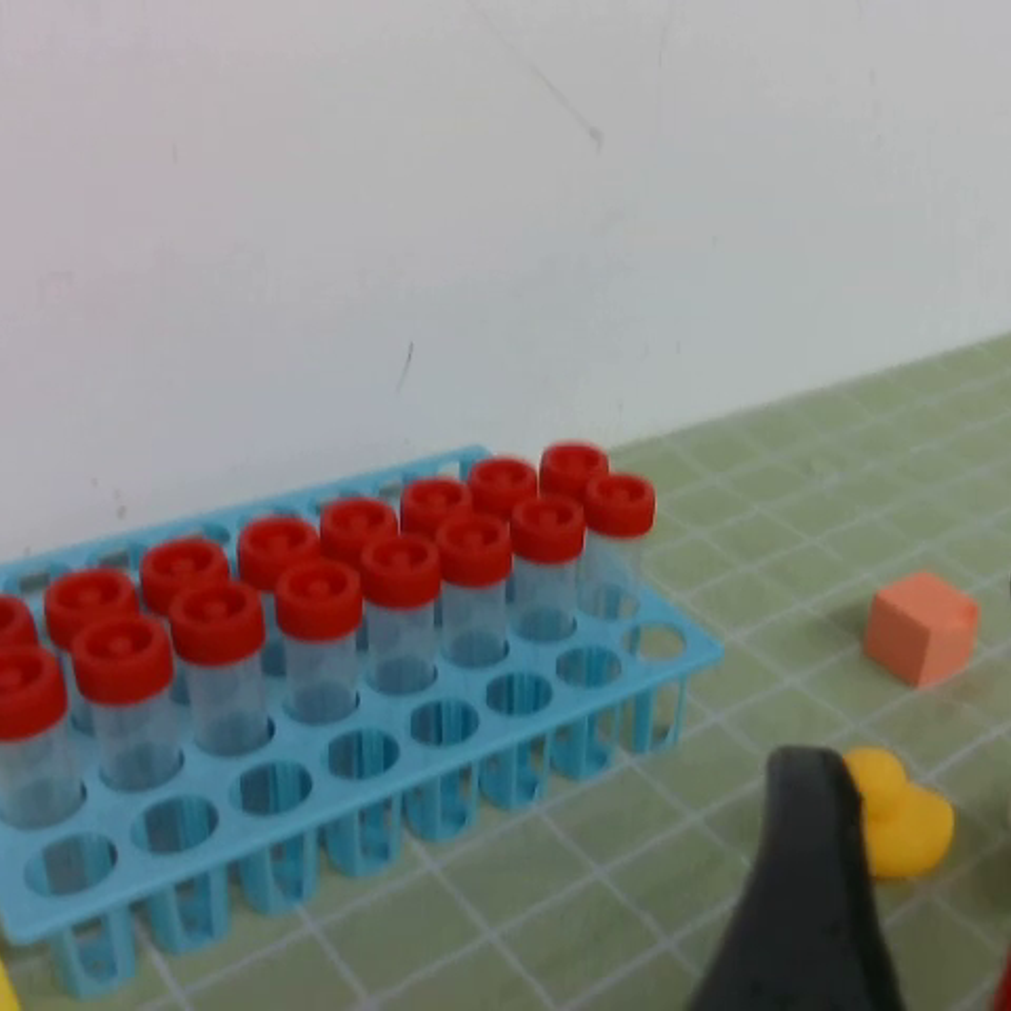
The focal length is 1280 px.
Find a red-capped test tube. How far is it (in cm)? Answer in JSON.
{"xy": [28, 752], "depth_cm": 39.7}
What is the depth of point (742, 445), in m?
0.804
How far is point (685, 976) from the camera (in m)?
0.445
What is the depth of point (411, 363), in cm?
64.7
